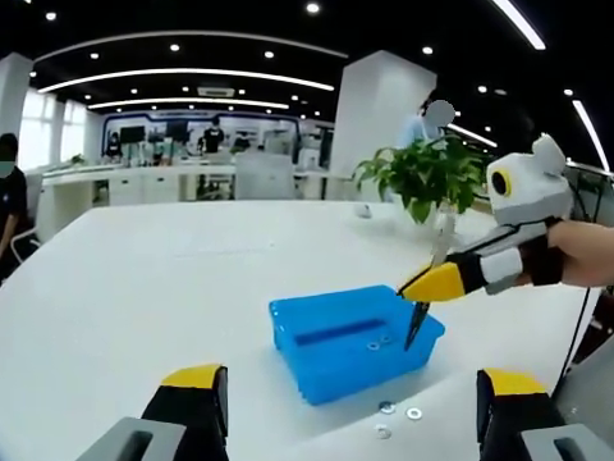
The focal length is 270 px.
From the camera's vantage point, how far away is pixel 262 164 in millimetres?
1837

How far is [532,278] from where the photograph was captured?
18.1 cm

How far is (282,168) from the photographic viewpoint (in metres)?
1.917

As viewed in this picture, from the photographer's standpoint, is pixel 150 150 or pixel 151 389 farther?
pixel 150 150

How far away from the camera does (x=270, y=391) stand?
0.758 feet

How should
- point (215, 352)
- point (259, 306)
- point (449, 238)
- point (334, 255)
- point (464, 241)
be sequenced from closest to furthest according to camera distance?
1. point (449, 238)
2. point (215, 352)
3. point (259, 306)
4. point (334, 255)
5. point (464, 241)

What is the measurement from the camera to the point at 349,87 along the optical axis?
3.514 metres

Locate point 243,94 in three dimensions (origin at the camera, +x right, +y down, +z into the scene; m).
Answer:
(-1.343, -2.662, 4.763)

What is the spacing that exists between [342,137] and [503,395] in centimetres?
383.7

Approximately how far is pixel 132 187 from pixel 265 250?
234.1 centimetres

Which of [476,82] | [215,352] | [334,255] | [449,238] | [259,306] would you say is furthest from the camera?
[476,82]

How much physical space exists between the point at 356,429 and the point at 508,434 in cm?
18.3

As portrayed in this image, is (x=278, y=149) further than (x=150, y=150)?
No

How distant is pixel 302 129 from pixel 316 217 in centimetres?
448.9

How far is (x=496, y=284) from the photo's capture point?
169 millimetres

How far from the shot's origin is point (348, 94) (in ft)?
11.581

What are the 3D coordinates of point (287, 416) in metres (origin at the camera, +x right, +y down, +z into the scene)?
(-0.025, 0.166, 0.201)

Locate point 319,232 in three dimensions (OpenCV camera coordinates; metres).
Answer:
(0.035, 0.006, 0.783)

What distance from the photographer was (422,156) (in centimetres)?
70.8

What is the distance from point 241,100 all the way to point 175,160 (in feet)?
5.635

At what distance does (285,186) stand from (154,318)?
167.8cm

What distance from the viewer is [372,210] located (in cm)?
118.4
